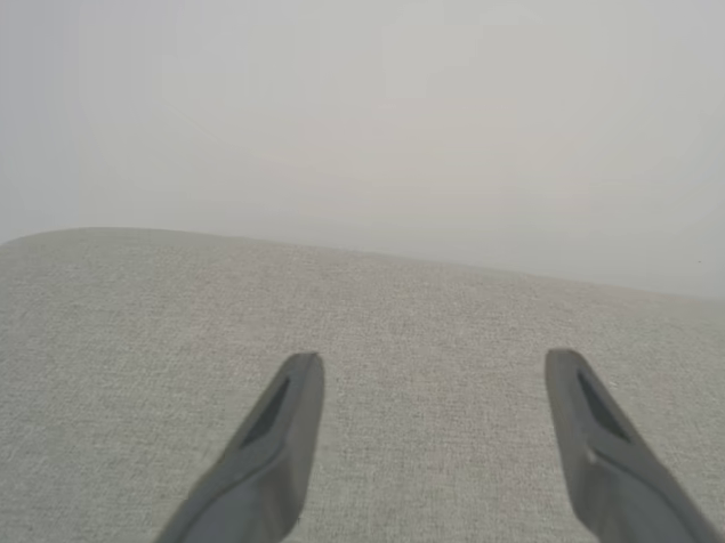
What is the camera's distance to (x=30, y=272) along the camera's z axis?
1.375 feet

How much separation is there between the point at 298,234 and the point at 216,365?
41.5 cm

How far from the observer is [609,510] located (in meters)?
0.07

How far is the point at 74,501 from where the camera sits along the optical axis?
0.24m

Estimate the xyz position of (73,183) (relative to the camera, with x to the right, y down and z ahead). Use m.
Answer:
(-0.342, -0.106, 0.720)

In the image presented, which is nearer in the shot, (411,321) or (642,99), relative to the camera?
(411,321)

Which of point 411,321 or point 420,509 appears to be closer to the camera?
point 420,509

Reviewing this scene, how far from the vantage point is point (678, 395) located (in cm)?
29.4

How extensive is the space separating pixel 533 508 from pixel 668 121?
1.781ft

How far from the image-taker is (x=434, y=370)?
31.4cm

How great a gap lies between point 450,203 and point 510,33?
20.5cm

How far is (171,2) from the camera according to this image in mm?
608

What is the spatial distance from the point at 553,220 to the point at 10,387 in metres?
0.57

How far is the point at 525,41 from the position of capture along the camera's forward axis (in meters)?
0.58

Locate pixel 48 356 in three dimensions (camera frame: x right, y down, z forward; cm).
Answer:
(-16.8, 4.6, 32.7)

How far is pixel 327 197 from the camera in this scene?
0.69 metres

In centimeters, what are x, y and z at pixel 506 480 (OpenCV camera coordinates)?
(6.5, 9.5, 24.8)

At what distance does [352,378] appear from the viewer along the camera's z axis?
0.31 metres

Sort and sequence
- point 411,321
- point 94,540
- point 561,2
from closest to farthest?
point 94,540
point 411,321
point 561,2

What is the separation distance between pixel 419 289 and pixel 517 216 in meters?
0.34

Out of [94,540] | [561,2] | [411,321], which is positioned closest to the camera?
[94,540]

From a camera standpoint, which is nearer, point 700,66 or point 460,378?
point 460,378

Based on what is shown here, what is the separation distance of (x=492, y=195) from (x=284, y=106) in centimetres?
26.2
